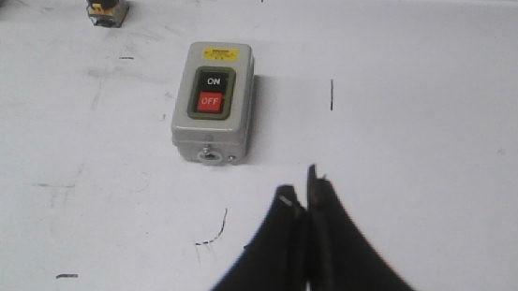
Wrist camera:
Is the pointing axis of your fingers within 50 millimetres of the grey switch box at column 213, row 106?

No.

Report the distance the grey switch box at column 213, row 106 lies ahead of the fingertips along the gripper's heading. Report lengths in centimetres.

23.7 centimetres in the pointing direction.

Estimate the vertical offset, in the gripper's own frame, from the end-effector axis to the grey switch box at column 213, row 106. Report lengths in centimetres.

It's 6.6 centimetres down.

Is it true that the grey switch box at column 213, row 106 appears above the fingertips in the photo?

Yes.

